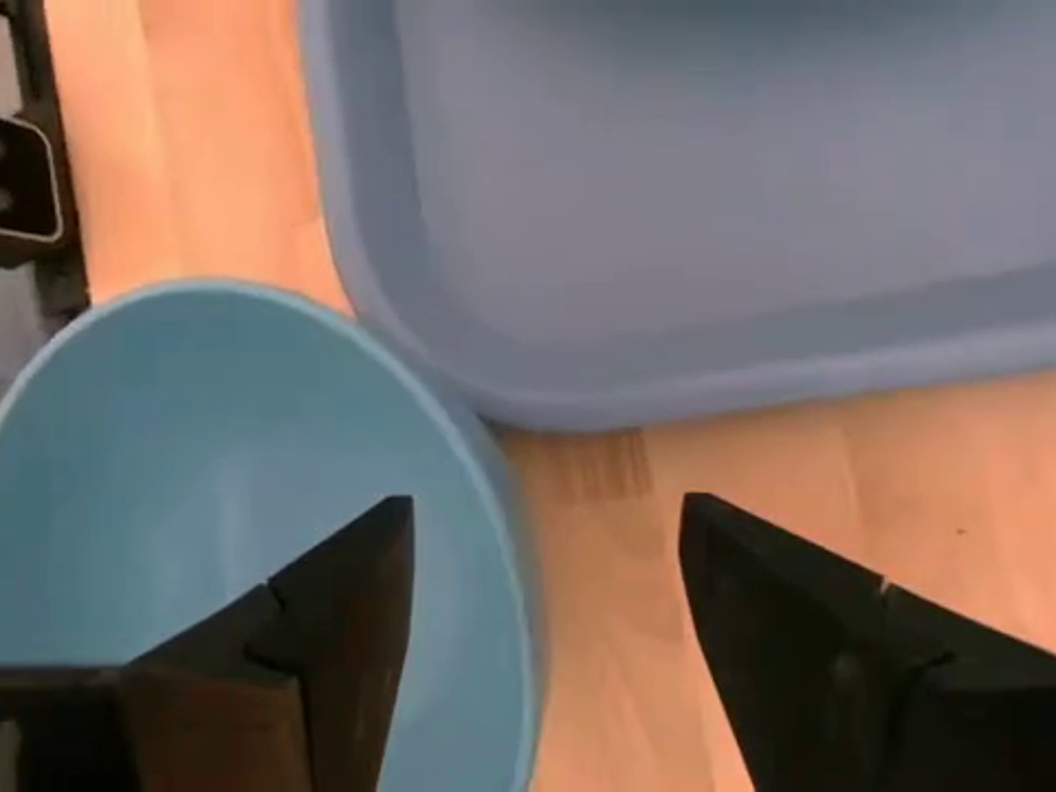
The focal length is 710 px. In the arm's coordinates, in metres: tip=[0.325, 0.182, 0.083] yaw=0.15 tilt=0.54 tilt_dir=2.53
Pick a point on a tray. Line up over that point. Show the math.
Tray: at (696, 207)
Spot straight below the gripper: (643, 472)
Error right in the image ≈ 0.014 m
Error up in the image ≈ 0.066 m
Image right, in the arm's axes = (cos(yaw), sin(yaw)) = (cos(0.15), sin(0.15)) = (0.989, 0.149)
Image up, in the arm's axes = (-sin(yaw), cos(yaw)) = (-0.149, 0.989)
Move = error right * image right + error up * image up = 0.014 * (0.989, 0.149) + 0.066 * (-0.149, 0.989) = (0.004, 0.067) m
New position = tip + move = (0.325, 0.182) + (0.004, 0.067) = (0.329, 0.249) m
Distance to move = sqrt(0.004^2 + 0.067^2) = 0.067 m
Lined up already (within 0.02 m)? 0.067 >= 0.02, so no
